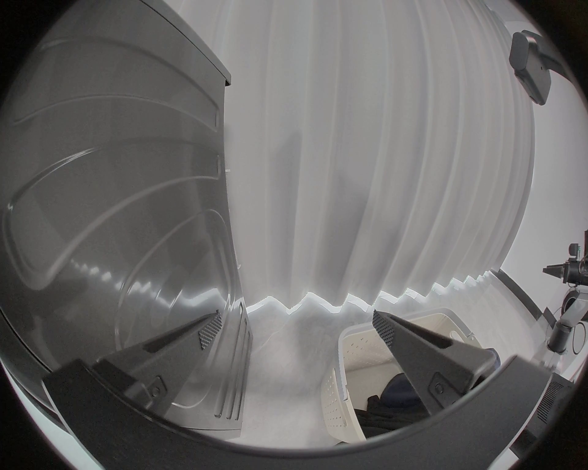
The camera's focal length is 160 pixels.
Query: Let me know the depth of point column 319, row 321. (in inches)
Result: 27.2 inches
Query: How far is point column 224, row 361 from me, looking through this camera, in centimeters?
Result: 26.4 centimeters
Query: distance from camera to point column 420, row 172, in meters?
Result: 0.443 meters
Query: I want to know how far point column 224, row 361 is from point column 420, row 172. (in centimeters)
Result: 78.0 centimeters
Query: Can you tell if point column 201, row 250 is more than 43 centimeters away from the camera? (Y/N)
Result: N
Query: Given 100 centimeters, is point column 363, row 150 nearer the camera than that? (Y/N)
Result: Y
